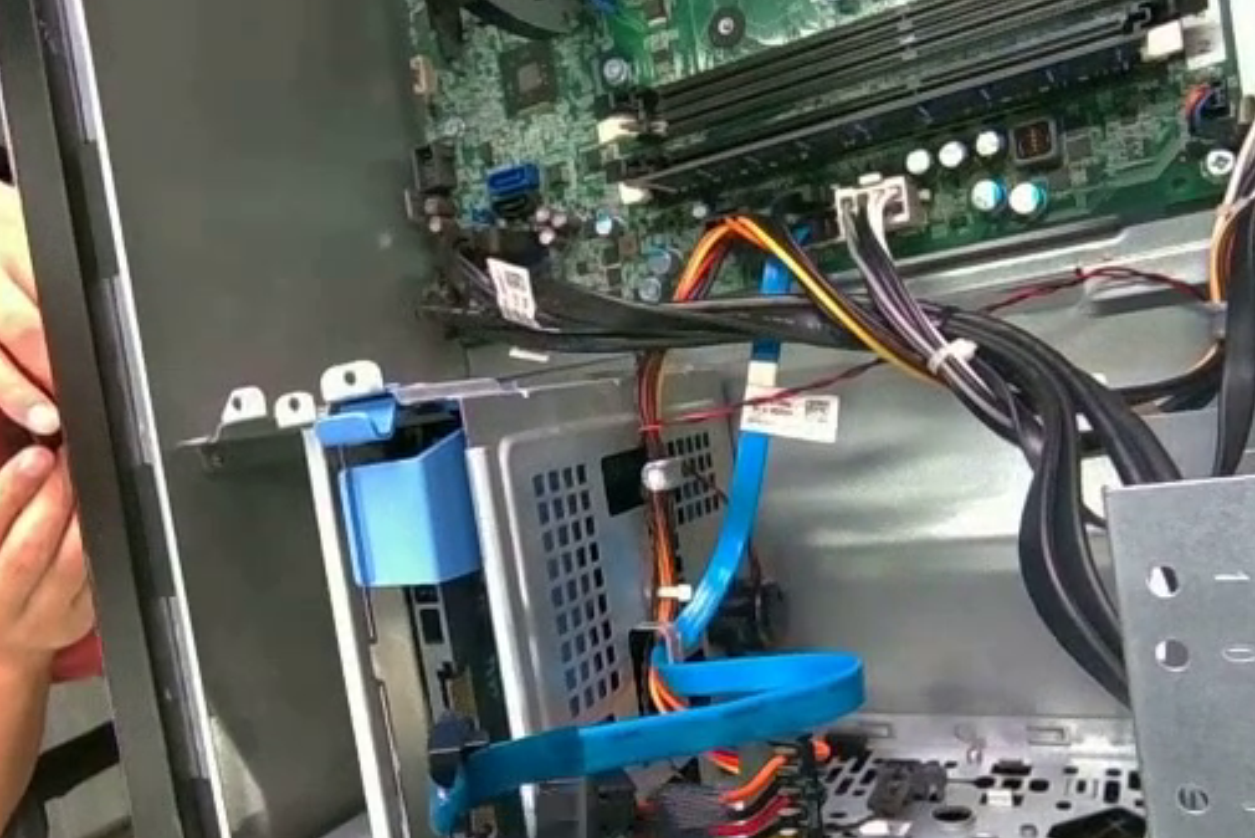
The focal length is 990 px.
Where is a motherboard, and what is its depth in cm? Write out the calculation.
Location: (677, 33)
Endpoints: (411, 70), (1233, 70)
Size in pixels = 1233 − 411 = 822 px
Actual size ≈ 25.2 cm
Distance from the camera = focal length × actual size ÷ size in pixels = 990 × 25.2 ÷ 822 = 30.4 cm
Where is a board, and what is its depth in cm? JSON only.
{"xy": [513, 100], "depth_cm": 34.1}
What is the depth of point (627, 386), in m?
0.27
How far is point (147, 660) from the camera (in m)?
0.23
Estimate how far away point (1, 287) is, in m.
0.46
